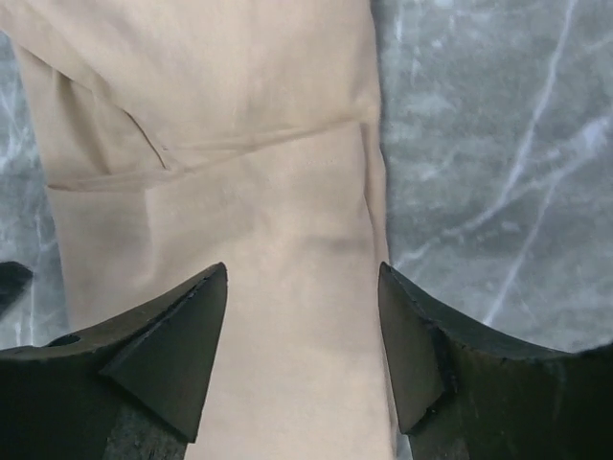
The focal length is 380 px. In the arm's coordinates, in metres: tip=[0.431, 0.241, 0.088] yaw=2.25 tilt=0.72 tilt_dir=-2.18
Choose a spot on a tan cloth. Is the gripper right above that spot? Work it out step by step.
Tan cloth: pixel (207, 134)
Going straight down, the gripper lands at: (331, 242)
Error right in the picture ~ -0.063 m
Error up in the picture ~ 0.057 m
Picture right, in the arm's axes = (cos(yaw), sin(yaw)) = (cos(2.25), sin(2.25)) = (-0.628, 0.778)
Picture up, in the arm's axes = (-sin(yaw), cos(yaw)) = (-0.778, -0.628)
Move = error right * picture right + error up * picture up = -0.063 * (-0.628, 0.778) + 0.057 * (-0.778, -0.628) = (-0.005, -0.085) m
Goal = tip + move = (0.431, 0.241) + (-0.005, -0.085) = (0.426, 0.156) m
Length of the move = sqrt((-0.005)**2 + (-0.085)**2) = 0.085 m
Lined up (within 0.02 m)? 0.085 >= 0.02, so no
